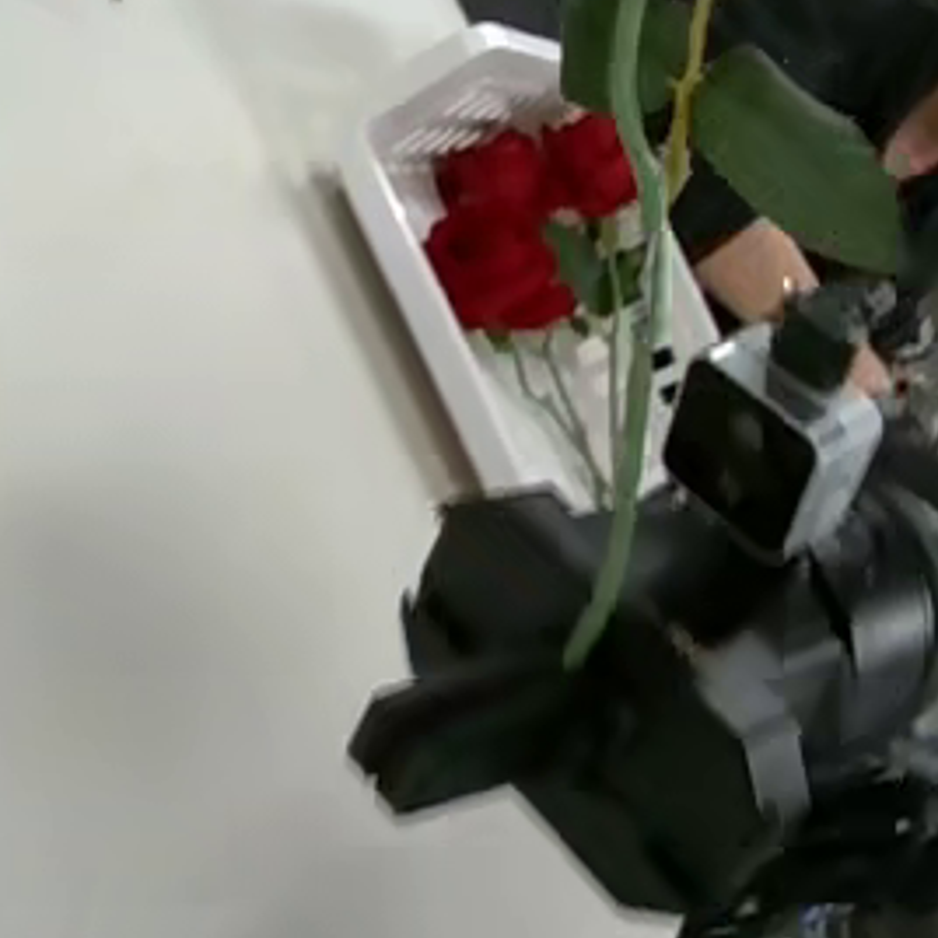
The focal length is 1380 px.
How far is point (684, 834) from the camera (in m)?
0.31
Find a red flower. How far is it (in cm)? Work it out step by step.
Pixel: (586, 162)
Edge pixels: (570, 122), (601, 215)
Apparent size = sqrt((601 - 570)^2 + (215 - 122)^2) = 98 px
Actual size: about 6.2 cm
Distance = focal length * actual size / apparent size = 1380 * 6.2 / 98 = 87.3 cm
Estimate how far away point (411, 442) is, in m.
0.73
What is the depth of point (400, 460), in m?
0.71
